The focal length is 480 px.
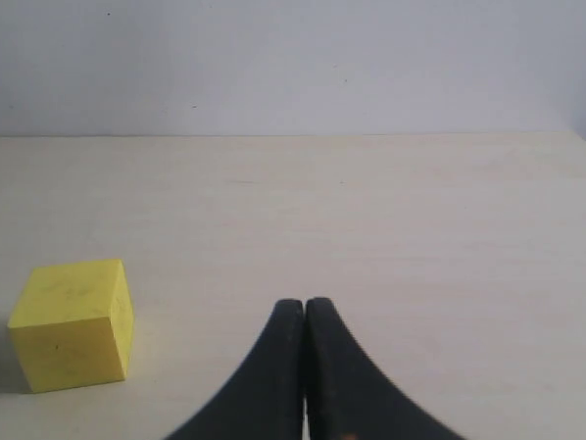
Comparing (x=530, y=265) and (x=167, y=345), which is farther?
(x=530, y=265)

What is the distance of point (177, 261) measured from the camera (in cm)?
42.3

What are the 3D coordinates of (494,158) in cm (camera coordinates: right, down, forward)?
(24.9, -7.7, 59.6)

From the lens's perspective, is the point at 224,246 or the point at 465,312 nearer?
the point at 465,312

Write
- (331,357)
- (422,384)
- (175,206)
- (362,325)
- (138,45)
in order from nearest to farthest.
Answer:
1. (331,357)
2. (422,384)
3. (362,325)
4. (175,206)
5. (138,45)

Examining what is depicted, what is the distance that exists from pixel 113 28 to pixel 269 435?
62.7 centimetres

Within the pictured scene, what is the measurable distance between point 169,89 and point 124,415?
17.53 inches

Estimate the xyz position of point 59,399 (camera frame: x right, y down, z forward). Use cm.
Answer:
(-14.3, 10.9, 30.5)

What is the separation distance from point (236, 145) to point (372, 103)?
0.191m

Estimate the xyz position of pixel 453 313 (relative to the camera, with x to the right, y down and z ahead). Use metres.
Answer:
(0.120, 0.070, 0.367)

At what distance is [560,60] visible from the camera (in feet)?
2.045

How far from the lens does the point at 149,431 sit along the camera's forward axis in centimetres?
28.4

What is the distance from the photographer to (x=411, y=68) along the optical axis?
0.619 m

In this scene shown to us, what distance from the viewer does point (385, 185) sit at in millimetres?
536

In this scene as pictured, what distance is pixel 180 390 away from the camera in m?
0.308

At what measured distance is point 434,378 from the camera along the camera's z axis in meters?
0.315

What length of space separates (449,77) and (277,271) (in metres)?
0.385

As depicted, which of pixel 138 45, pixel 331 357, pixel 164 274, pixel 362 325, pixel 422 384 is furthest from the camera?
pixel 138 45

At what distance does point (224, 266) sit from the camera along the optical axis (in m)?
0.415

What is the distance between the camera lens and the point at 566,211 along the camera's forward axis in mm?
488

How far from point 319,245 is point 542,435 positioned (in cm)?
22.1

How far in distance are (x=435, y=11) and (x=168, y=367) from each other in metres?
0.508

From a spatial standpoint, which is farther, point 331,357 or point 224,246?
point 224,246
